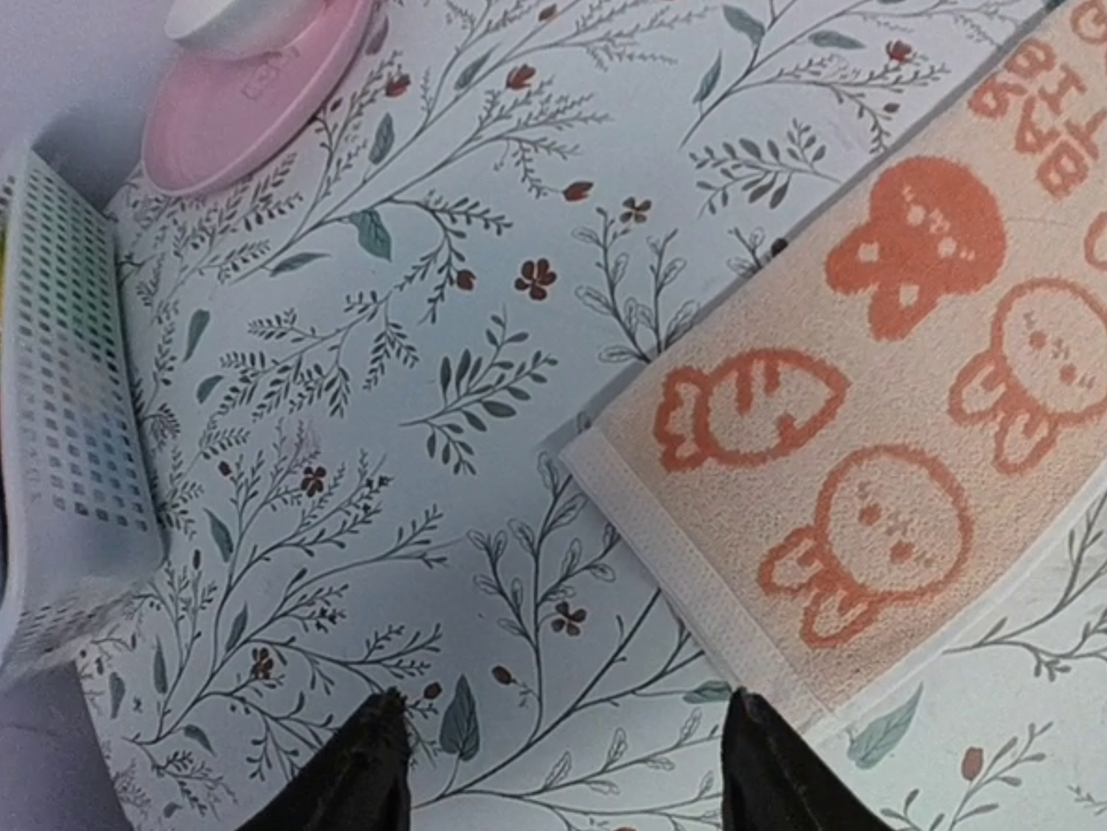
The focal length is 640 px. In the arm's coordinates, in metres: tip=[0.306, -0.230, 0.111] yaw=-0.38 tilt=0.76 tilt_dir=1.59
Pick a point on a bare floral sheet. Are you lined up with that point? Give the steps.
Bare floral sheet: pixel (559, 152)
Spot straight below the gripper: (682, 641)
Offset right in the picture ≈ -0.040 m
Offset up in the picture ≈ 0.186 m
Picture right, in the arm's axes = (cos(yaw), sin(yaw)) = (cos(-0.38), sin(-0.38)) = (0.929, -0.371)
Picture up, in the arm's axes = (-sin(yaw), cos(yaw)) = (0.371, 0.929)
Move = offset right · picture right + offset up · picture up = -0.040 · (0.929, -0.371) + 0.186 · (0.371, 0.929) = (0.032, 0.188) m
New position = tip + move = (0.306, -0.230) + (0.032, 0.188) = (0.338, -0.042) m
Length of the move = √(0.032² + 0.188²) = 0.191 m
Lined up (within 0.02 m)? 0.191 ≥ 0.02, so no
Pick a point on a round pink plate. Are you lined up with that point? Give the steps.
Round pink plate: pixel (223, 118)
Spot straight below the gripper: (682, 641)
Offset right in the picture ≈ -0.274 m
Offset up in the picture ≈ 0.292 m
Picture right, in the arm's axes = (cos(yaw), sin(yaw)) = (cos(-0.38), sin(-0.38)) = (0.929, -0.371)
Picture up, in the arm's axes = (-sin(yaw), cos(yaw)) = (0.371, 0.929)
Move = offset right · picture right + offset up · picture up = -0.274 · (0.929, -0.371) + 0.292 · (0.371, 0.929) = (-0.146, 0.373) m
New position = tip + move = (0.306, -0.230) + (-0.146, 0.373) = (0.160, 0.143) m
Length of the move = √((-0.146)² + 0.373²) = 0.401 m
Lined up (within 0.02 m)? 0.401 ≥ 0.02, so no
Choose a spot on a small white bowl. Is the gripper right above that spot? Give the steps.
Small white bowl: pixel (236, 12)
Spot straight below the gripper: (682, 641)
Offset right in the picture ≈ -0.207 m
Offset up in the picture ≈ 0.302 m
Picture right, in the arm's axes = (cos(yaw), sin(yaw)) = (cos(-0.38), sin(-0.38)) = (0.929, -0.371)
Picture up, in the arm's axes = (-sin(yaw), cos(yaw)) = (0.371, 0.929)
Move = offset right · picture right + offset up · picture up = -0.207 · (0.929, -0.371) + 0.302 · (0.371, 0.929) = (-0.080, 0.357) m
New position = tip + move = (0.306, -0.230) + (-0.080, 0.357) = (0.226, 0.127) m
Length of the move = √((-0.080)² + 0.357²) = 0.366 m
Lined up (within 0.02 m)? 0.366 ≥ 0.02, so no
